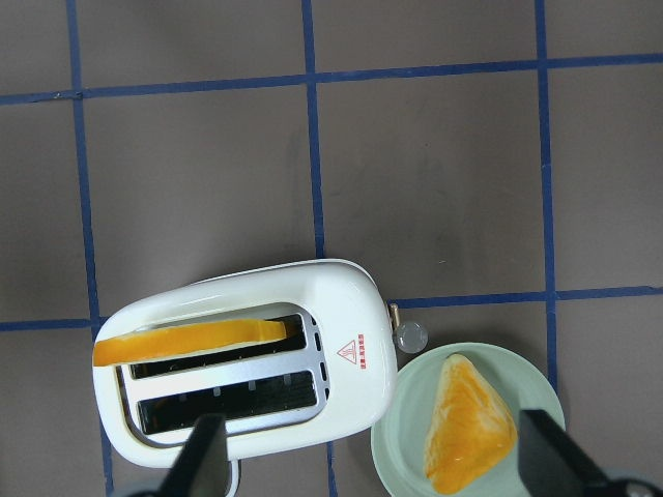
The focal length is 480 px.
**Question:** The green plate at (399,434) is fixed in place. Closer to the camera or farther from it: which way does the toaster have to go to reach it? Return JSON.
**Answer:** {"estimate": "farther"}

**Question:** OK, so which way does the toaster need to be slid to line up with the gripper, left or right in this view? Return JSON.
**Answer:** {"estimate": "right"}

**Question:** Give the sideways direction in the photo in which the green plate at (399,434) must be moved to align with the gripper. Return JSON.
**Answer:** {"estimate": "left"}

